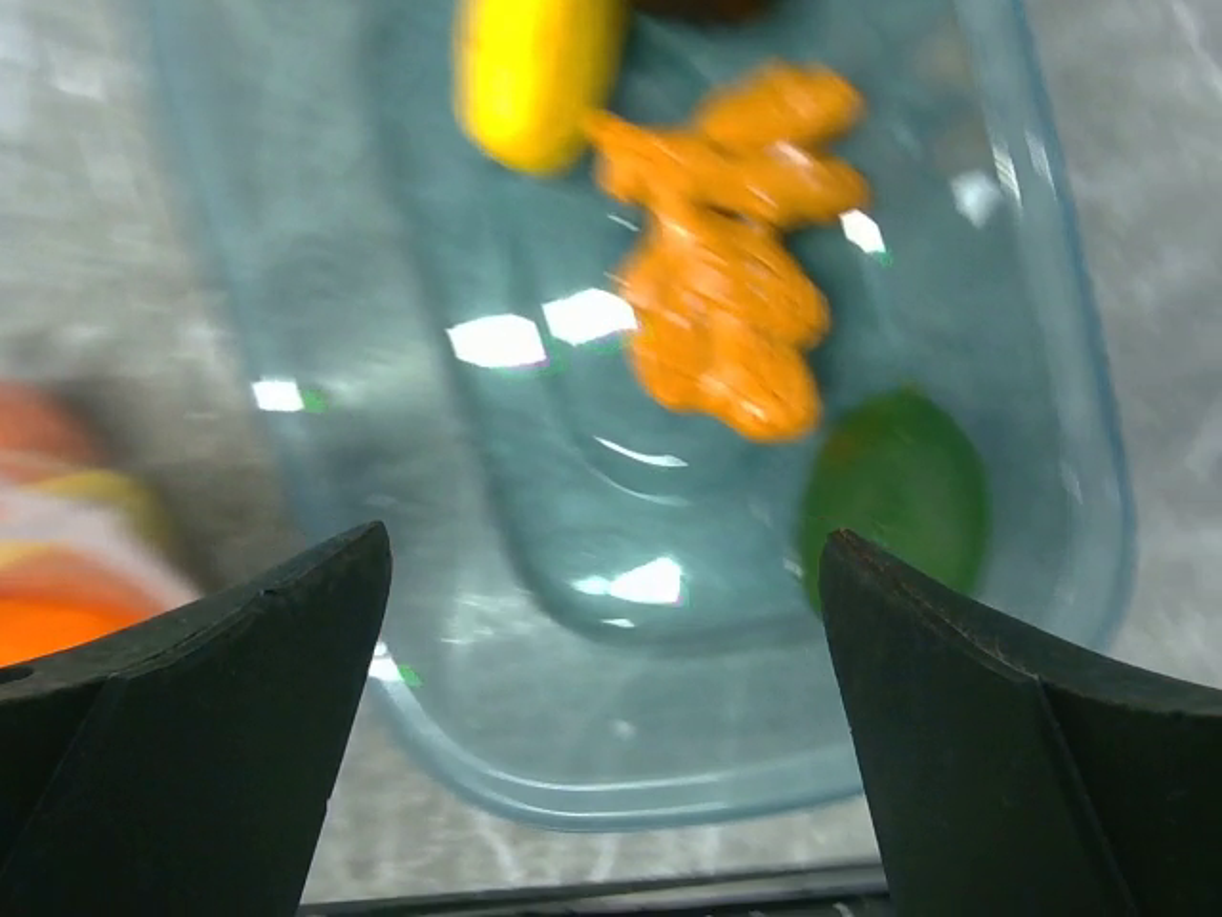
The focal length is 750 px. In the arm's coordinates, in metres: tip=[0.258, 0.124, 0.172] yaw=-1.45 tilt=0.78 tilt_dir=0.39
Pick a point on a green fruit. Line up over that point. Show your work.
Green fruit: pixel (898, 478)
Spot straight below the gripper: (717, 449)
Offset right in the picture: about 0.066 m
Offset up in the picture: about -0.004 m
Picture right, in the arm's axes = (cos(yaw), sin(yaw)) = (cos(-1.45), sin(-1.45)) = (0.121, -0.993)
Picture up, in the arm's axes = (-sin(yaw), cos(yaw)) = (0.993, 0.121)
Move = offset right * picture right + offset up * picture up = 0.066 * (0.121, -0.993) + (-0.004) * (0.993, 0.121) = (0.004, -0.066) m
New position = tip + move = (0.258, 0.124) + (0.004, -0.066) = (0.262, 0.058) m
Length of the move = sqrt(0.004^2 + (-0.066)^2) = 0.066 m
Lined up already (within 0.02 m)? 0.066 >= 0.02, so no
